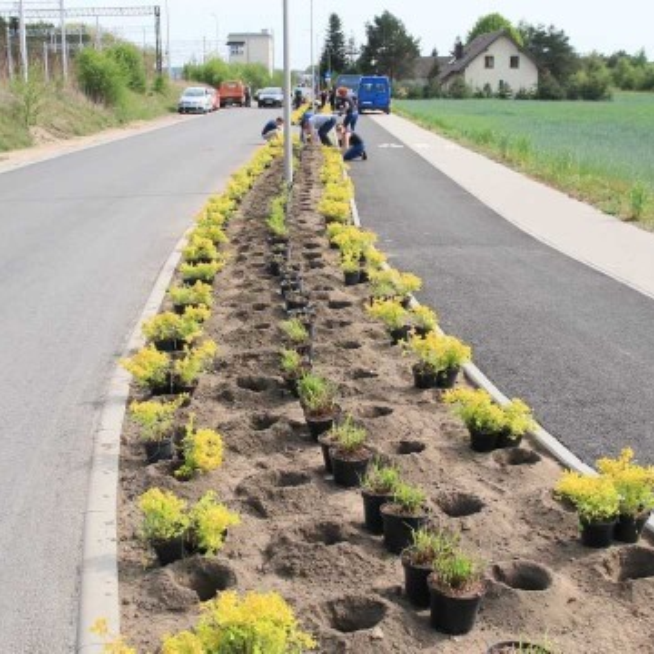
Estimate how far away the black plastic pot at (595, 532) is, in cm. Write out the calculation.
Edge pixels: (579, 533), (614, 533)
Actual size ≈ 16.4 cm
Size in pixels = 614 − 579 = 35 px
Focal length ≈ 960 px
Distance from the camera = focal length × actual size ÷ size in pixels = 960 × 16.4 ÷ 35 = 449.8 cm
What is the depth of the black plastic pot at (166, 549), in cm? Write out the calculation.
Edge pixels: (154, 553), (186, 544)
Actual size ≈ 15.5 cm
Size in pixels = √((186 − 154)² + (553 − 544)²) = 33 px
Distance from the camera = focal length × actual size ÷ size in pixels = 960 × 15.5 ÷ 33 = 450.9 cm
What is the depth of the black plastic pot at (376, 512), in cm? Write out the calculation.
Edge pixels: (376, 492), (376, 535)
Actual size ≈ 21.1 cm
Size in pixels = 535 − 492 = 43 px
Distance from the camera = focal length × actual size ÷ size in pixels = 960 × 21.1 ÷ 43 = 471.1 cm
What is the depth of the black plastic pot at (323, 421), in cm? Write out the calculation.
Edge pixels: (304, 417), (338, 417)
Actual size ≈ 20.6 cm
Size in pixels = 338 − 304 = 34 px
Distance from the camera = focal length × actual size ÷ size in pixels = 960 × 20.6 ÷ 34 = 581.6 cm
